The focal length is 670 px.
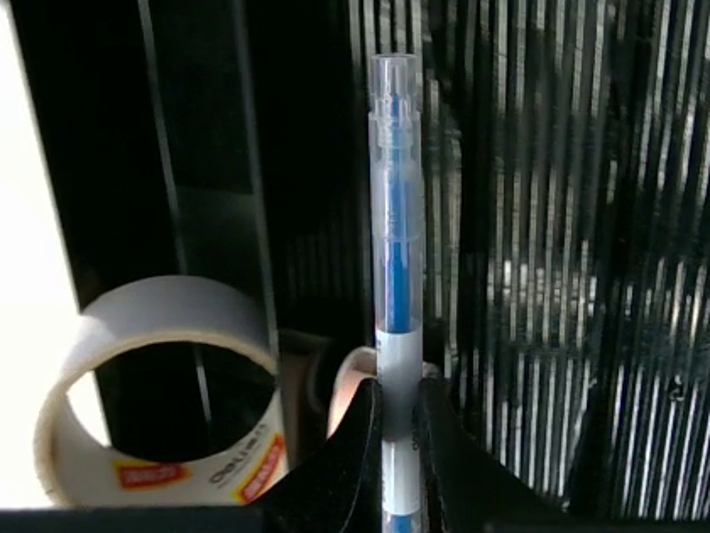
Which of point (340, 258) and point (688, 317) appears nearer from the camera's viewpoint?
point (688, 317)

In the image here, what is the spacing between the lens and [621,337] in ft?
0.587

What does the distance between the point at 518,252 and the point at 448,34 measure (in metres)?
0.063

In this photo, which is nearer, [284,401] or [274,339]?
[274,339]

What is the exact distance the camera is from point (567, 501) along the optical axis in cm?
20.5

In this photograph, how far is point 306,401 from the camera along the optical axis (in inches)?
8.57

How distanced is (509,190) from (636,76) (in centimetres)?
4.4

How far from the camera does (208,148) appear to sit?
246mm

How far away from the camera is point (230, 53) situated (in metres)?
0.226

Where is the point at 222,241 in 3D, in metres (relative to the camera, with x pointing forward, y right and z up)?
(0.258, -0.050, 0.009)

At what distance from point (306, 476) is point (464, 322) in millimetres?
121

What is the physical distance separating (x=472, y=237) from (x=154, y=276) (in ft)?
0.431

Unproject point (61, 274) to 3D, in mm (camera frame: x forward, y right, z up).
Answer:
(325, -138, -4)

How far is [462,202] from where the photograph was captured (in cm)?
19.3

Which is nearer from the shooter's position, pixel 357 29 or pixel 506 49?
pixel 506 49

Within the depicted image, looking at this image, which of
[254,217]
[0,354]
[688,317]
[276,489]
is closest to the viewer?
[276,489]

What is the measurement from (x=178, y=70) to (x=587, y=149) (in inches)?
5.70

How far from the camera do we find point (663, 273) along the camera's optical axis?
0.550ft

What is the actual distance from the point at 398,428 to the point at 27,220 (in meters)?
0.255

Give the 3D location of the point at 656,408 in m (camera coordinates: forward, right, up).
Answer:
(0.180, 0.086, -0.040)

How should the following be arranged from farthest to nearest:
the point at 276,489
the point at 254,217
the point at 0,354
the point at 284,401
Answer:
the point at 0,354, the point at 254,217, the point at 284,401, the point at 276,489

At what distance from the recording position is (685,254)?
16.4cm

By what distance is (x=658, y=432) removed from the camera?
0.182 metres
